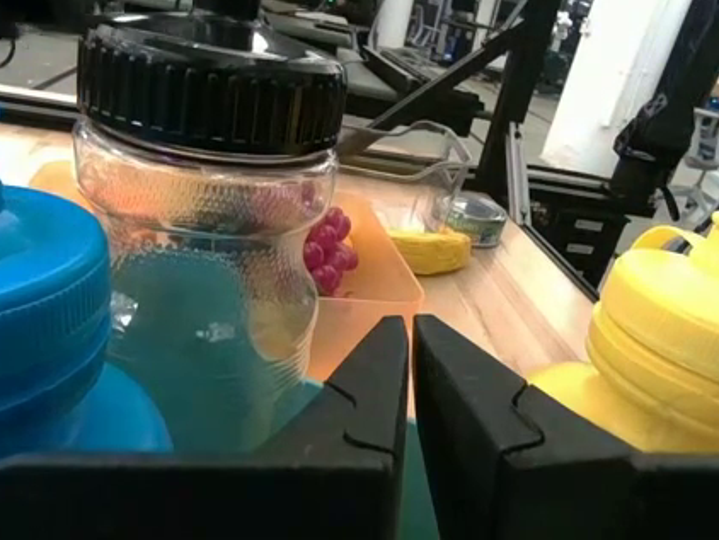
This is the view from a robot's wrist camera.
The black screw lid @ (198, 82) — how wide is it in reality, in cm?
About 3.2cm
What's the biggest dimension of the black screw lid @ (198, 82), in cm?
About 6.2cm
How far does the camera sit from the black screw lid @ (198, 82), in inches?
About 4.6in
